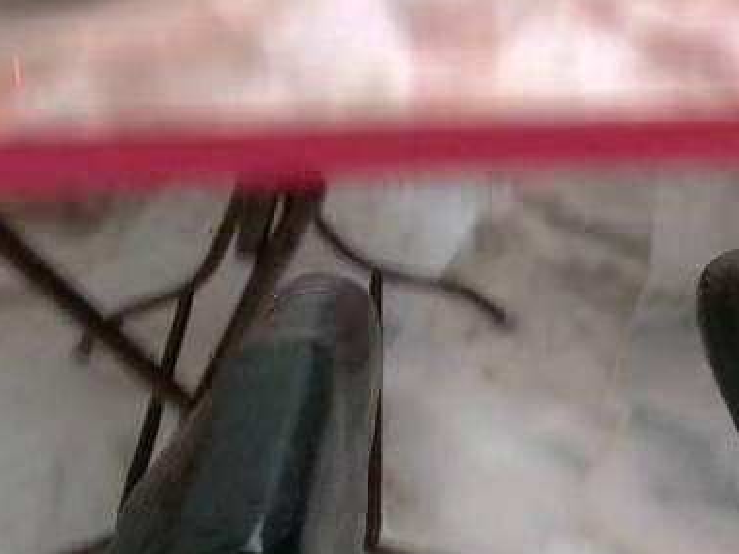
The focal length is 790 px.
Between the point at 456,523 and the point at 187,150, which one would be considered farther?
the point at 456,523

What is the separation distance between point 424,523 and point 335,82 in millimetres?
810

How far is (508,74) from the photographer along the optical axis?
190mm

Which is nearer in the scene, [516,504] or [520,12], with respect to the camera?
[520,12]

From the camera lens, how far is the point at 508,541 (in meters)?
0.90

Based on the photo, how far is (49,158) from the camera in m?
0.20

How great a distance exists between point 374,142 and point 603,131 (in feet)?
0.18

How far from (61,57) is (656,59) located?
14.6cm

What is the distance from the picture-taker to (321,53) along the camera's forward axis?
199 mm

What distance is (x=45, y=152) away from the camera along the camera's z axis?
0.649 feet

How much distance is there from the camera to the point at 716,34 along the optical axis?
0.20 meters

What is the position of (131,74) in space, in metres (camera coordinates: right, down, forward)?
(-0.056, -0.048, 0.198)

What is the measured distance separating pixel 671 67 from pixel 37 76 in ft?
0.50

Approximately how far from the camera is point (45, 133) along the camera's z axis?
19.4cm

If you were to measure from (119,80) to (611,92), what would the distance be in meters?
0.12

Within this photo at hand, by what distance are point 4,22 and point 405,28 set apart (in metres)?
0.10

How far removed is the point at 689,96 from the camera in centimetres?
18.2

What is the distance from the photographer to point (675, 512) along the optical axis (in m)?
0.90

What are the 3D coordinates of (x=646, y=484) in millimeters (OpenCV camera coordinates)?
(346, 260, 938)

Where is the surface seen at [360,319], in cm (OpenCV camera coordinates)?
(-0.1, 0.6, 11.2)
